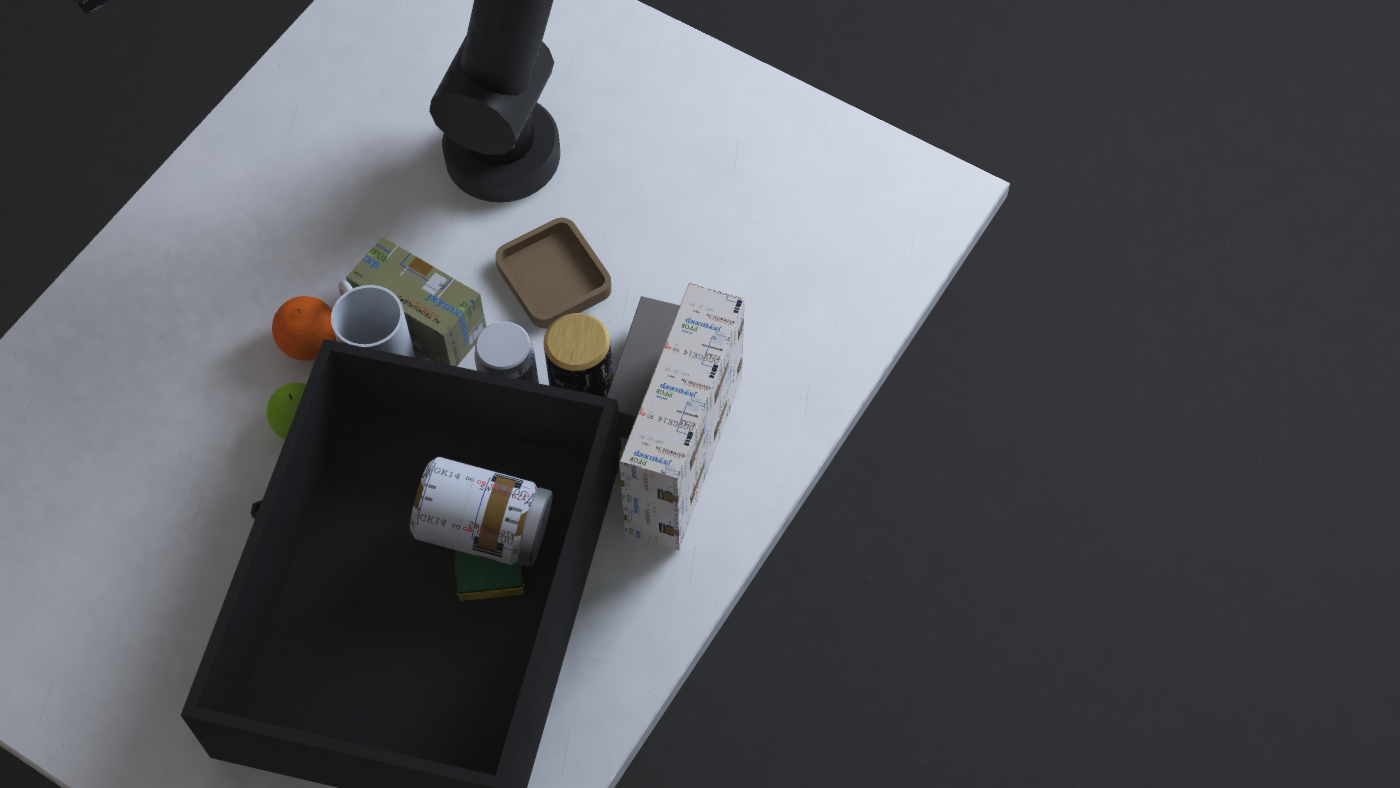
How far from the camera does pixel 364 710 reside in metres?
1.861

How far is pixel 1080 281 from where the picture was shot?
10.386 ft

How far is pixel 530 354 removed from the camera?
6.379ft

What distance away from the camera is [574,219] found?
2.136 metres

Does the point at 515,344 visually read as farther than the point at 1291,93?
No

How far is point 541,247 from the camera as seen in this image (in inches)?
83.25

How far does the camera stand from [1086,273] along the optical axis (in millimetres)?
3173

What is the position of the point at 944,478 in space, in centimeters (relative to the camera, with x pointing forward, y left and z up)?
(299.4, -37.6, -13.0)

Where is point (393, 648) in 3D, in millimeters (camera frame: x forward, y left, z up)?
(1891, 298, -247)

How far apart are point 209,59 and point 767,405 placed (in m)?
1.753

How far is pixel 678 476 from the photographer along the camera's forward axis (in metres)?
1.804

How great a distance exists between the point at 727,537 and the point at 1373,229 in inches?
67.55

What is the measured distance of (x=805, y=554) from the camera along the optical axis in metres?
2.933

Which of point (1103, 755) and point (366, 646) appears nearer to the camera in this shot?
point (366, 646)

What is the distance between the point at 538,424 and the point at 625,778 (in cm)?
96.4

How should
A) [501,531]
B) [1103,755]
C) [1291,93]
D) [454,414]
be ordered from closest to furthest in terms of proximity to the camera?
[501,531]
[454,414]
[1103,755]
[1291,93]

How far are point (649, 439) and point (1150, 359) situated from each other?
1488mm
